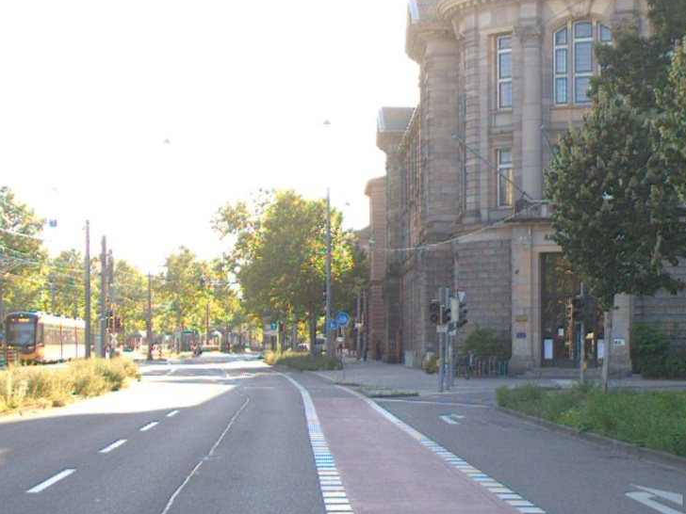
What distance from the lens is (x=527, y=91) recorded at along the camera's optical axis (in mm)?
70762

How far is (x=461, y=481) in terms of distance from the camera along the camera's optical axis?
17.4 metres

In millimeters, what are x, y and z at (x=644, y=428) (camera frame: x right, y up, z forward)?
(4822, -2622, 23972)

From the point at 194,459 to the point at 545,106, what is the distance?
2089 inches

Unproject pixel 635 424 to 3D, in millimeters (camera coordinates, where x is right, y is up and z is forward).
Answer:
(4744, -2581, 24286)

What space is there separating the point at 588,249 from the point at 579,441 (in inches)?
495

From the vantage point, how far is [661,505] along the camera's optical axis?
15016mm

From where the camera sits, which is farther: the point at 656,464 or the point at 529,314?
the point at 529,314

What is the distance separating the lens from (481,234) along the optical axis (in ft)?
237

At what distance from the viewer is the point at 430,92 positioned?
80.1 metres

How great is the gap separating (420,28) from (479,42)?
6.98 metres

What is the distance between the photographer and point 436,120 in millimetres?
79597

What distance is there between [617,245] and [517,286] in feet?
105

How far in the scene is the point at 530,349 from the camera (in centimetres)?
6895

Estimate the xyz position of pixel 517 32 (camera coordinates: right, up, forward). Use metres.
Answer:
(8.13, 9.96, 70.95)

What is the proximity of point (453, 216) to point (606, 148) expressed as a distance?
4197cm

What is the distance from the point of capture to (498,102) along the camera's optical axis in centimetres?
7297

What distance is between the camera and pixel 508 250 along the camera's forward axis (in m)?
71.2

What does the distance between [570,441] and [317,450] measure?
5.72 m
